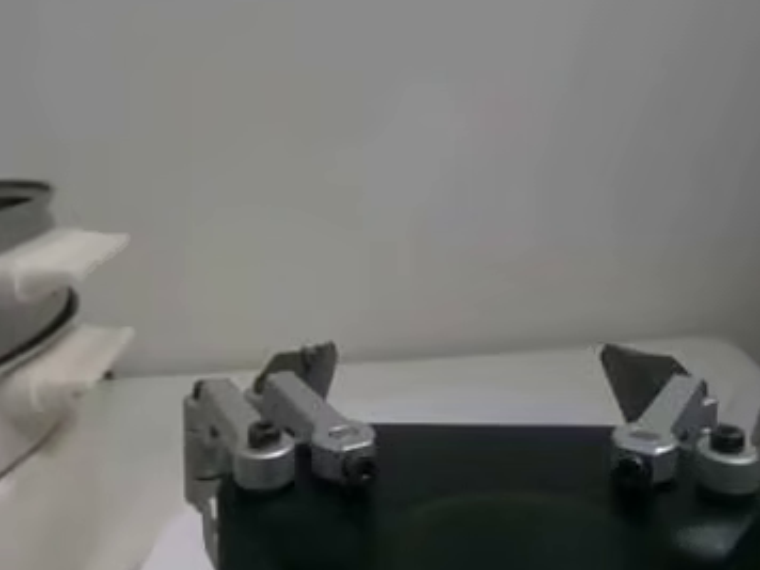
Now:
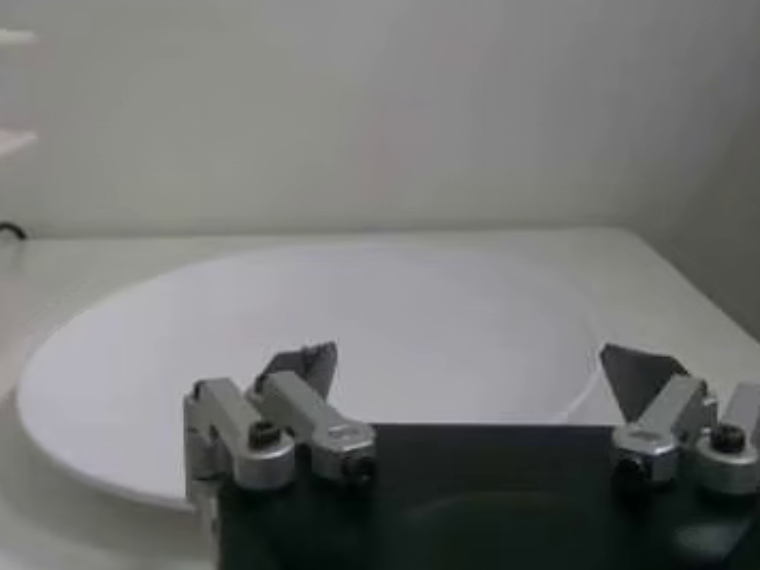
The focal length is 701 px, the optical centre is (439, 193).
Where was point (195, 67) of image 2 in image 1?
[275, 204]
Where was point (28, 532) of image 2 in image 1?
out of view
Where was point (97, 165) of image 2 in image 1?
[184, 305]
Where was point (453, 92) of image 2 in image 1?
[535, 212]
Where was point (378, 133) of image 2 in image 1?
[460, 257]
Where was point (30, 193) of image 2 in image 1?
hidden
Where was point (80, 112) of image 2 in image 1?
[166, 255]
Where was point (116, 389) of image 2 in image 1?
out of view
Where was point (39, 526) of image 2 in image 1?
out of view
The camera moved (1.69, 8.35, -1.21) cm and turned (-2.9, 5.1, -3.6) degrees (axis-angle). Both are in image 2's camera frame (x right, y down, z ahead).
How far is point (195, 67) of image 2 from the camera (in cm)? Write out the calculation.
Same point in image 1: (275, 204)
Lens distortion: small
With the camera's turn undone = (275, 204) rotated by (2.9, -5.1, 3.6) degrees = (208, 156)
Parallax in y = 156 − 67 = 89 px
Pixels from centre = 156 − 193 = -37 px
Depth = (focal length × move down − pixels from centre × move ahead) / parallax = (701 × 8.35 − (-37) × (-1.21)) / 89 = (5853.35 − 44.77) / 89 = 5808.58 / 89 = 65.3 cm
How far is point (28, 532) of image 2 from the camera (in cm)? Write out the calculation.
Same point in image 1: out of view, so can't triangulate
Estimated depth ≈ 28.2 cm
